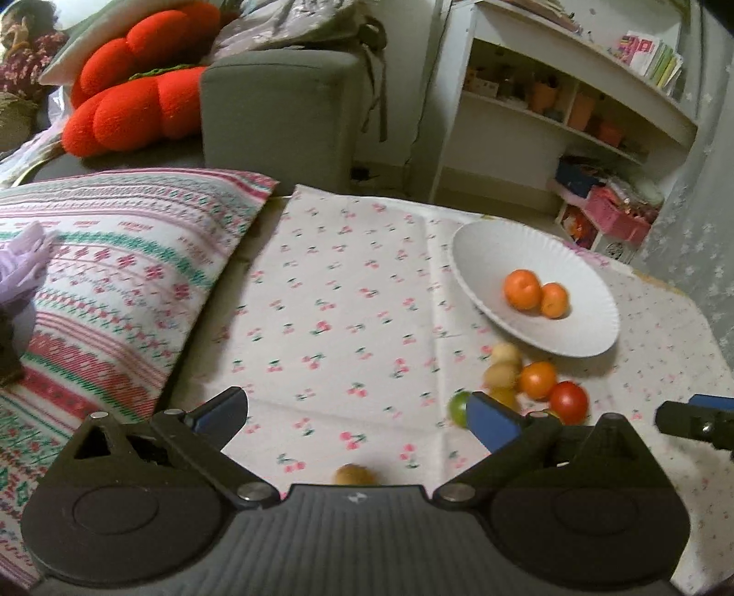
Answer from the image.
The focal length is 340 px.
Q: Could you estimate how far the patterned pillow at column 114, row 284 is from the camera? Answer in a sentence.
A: The depth is 0.209 m.
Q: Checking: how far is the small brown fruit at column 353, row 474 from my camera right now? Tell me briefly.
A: 0.190 m from the camera.
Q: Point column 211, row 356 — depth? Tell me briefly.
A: Roughly 0.259 m from the viewpoint.
